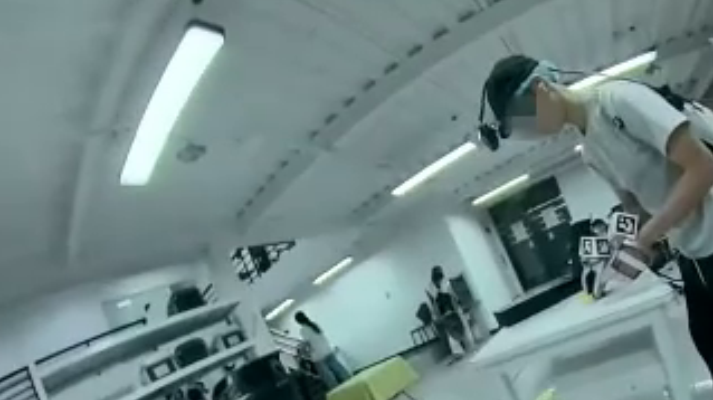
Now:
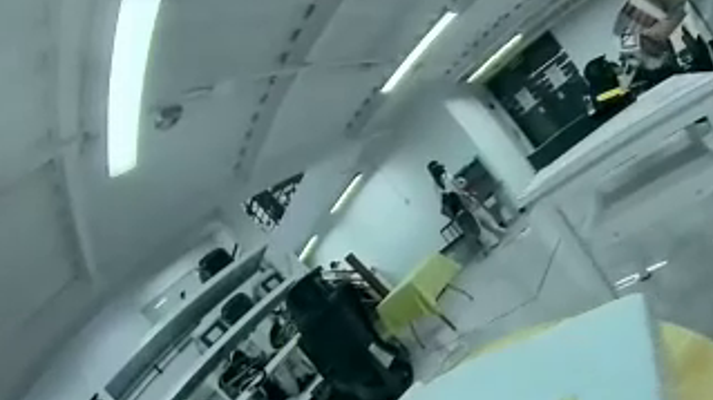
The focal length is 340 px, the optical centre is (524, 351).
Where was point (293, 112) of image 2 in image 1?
[308, 185]
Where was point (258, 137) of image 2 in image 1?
[268, 197]
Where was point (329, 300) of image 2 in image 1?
[278, 386]
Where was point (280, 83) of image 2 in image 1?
[302, 158]
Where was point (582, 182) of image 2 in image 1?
[534, 357]
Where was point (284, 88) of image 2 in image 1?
[305, 164]
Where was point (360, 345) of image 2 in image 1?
out of view
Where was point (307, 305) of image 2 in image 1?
[255, 384]
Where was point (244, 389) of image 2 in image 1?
out of view
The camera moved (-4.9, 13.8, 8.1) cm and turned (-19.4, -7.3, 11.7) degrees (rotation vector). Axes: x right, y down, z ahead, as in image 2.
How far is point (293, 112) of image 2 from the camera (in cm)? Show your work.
In image 1: (308, 185)
Lens distortion: too large to triangulate
Estimated depth ≈ 316.0 cm
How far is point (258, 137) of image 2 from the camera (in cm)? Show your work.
In image 1: (268, 197)
Lens distortion: too large to triangulate
Estimated depth ≈ 284.7 cm
